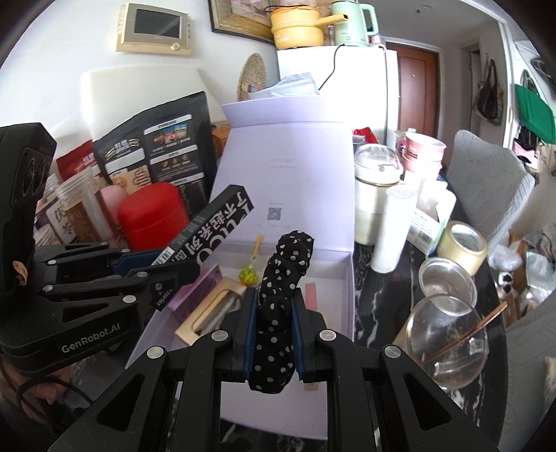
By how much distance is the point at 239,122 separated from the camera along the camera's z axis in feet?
1.160

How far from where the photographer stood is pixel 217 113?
491 millimetres

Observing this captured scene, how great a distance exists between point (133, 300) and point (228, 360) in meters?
0.054

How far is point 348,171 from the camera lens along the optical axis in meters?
0.288

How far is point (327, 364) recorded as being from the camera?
66mm

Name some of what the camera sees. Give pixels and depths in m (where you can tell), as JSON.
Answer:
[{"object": "yellow stick", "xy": [248, 275], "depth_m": 0.294}, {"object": "copper straw", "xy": [464, 337]}, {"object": "gold rectangular case", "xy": [209, 313], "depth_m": 0.228}]

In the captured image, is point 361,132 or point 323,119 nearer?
point 323,119

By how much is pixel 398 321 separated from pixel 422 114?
376.0cm

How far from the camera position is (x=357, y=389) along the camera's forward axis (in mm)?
48

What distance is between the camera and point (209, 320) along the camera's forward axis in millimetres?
223

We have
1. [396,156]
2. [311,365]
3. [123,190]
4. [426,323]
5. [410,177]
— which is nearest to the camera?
[311,365]

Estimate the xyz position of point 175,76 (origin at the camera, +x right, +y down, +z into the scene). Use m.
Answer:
(-0.252, -0.414, 0.393)

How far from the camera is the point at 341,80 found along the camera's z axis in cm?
65.0

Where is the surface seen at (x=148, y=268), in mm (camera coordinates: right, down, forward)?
(-78, 19, 117)

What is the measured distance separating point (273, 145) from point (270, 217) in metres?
0.128

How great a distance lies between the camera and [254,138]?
346 mm

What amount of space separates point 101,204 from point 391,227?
1.220ft

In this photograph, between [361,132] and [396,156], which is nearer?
[396,156]
